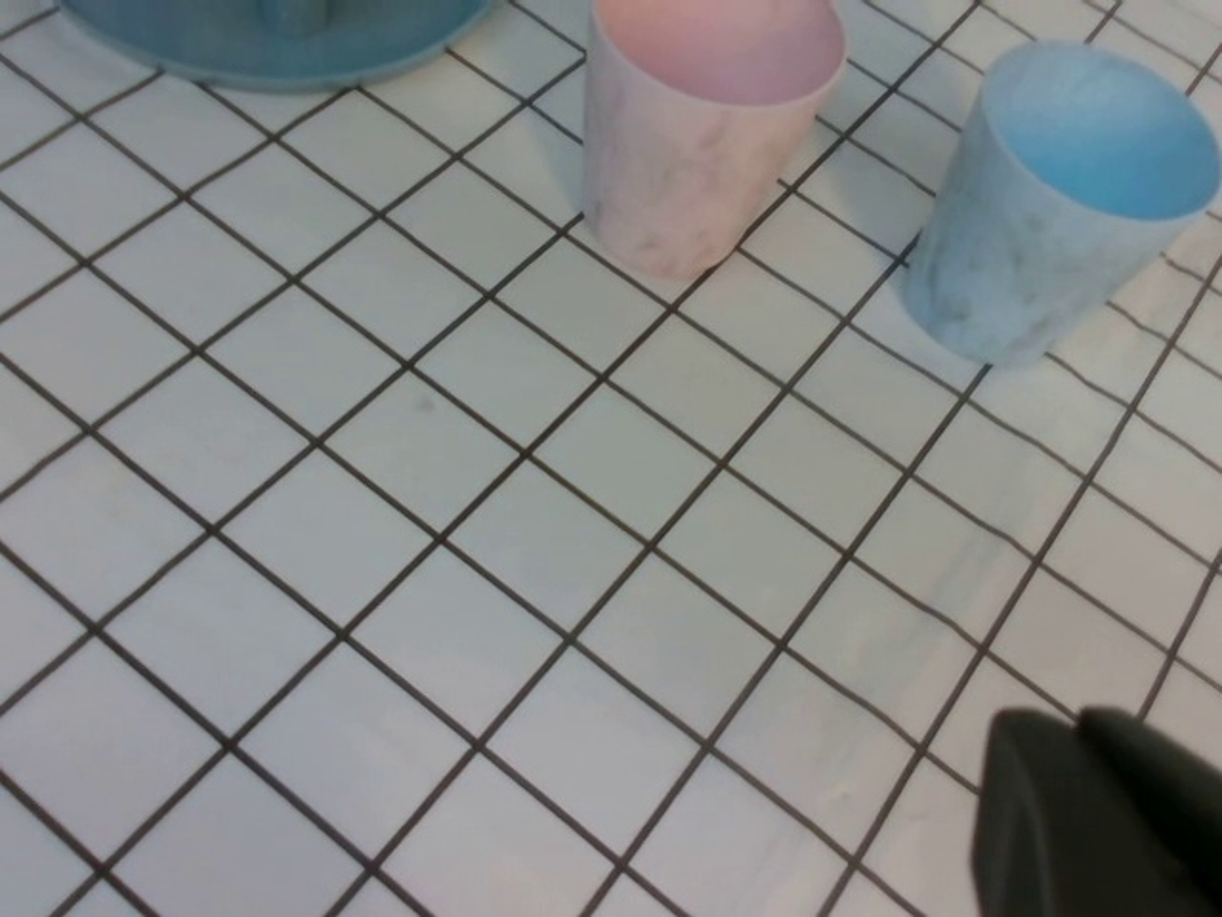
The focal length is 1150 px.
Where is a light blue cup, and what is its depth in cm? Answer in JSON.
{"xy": [1083, 167], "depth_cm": 39.5}
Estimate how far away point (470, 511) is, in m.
0.343
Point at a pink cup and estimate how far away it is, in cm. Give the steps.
Position in the image: (728, 132)
Edges: (585, 139), (800, 139)
Size in the image = 800 - 585 = 215 px
Real size ~ 6.9 cm
Distance from the camera = focal length * real size / size in the image = 1150 * 6.9 / 215 = 36.9 cm
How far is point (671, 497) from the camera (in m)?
0.359
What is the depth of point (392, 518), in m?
0.337
